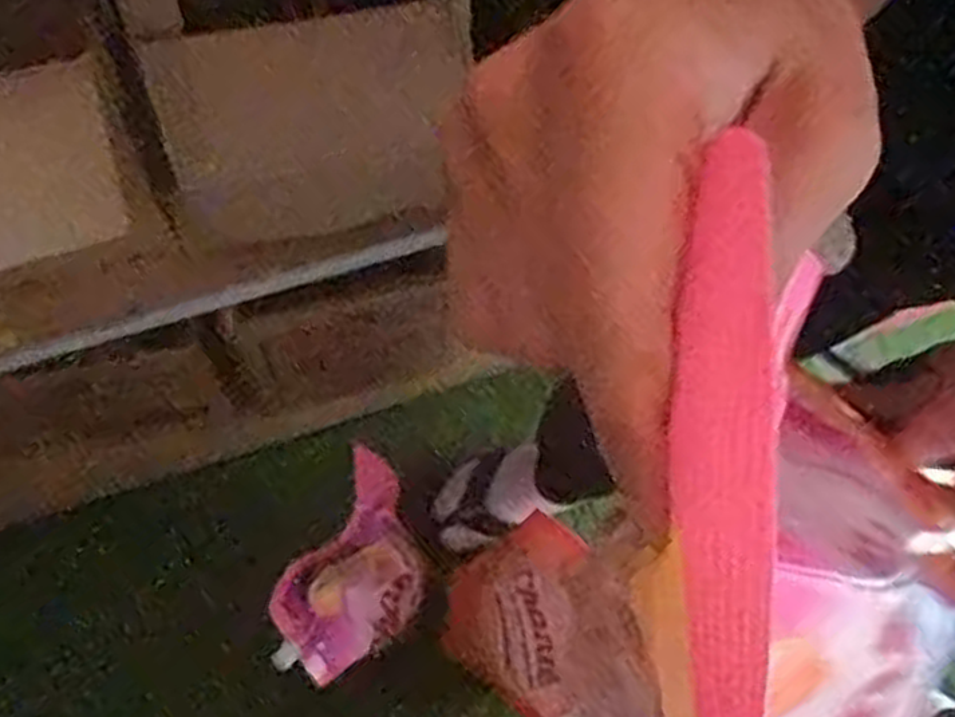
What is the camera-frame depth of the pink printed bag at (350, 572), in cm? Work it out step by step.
Edges: (393, 469), (277, 670)
Real span parallel to the image plane ≈ 22.9 cm
Apparent span = √((393 − 277)² + (670 − 469)²) = 232 px
Focal length ≈ 990 px
Depth = focal length × real span / apparent span = 990 × 22.9 / 232 = 97.7 cm
